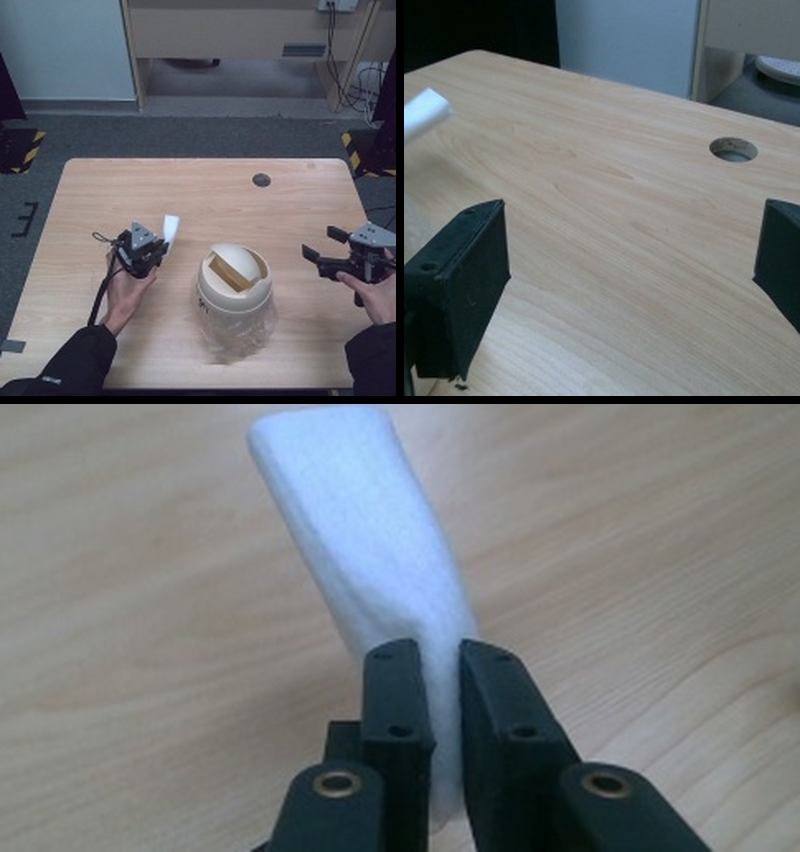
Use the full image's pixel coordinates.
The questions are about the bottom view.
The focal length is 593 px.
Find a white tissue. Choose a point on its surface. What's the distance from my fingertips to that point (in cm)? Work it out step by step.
Where the fingertips would meet: at (430, 692), depth ≈ 11.2 cm
White tissue: at (372, 547), depth ≈ 9.7 cm
Ahead = object depth − fingertip depth = 9.7 − 11.2 = -1.5 cm
Right of the fingertips ≈ -1.1 cm
Down from the fingertips ≈ -2.5 cm
Distance = √(ahead² + right² + down²) = √((-1.5)² + (-1.1)² + (-2.5)²) = 3.1 cm
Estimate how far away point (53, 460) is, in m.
0.251
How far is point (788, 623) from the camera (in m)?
0.189
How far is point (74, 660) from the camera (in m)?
0.185
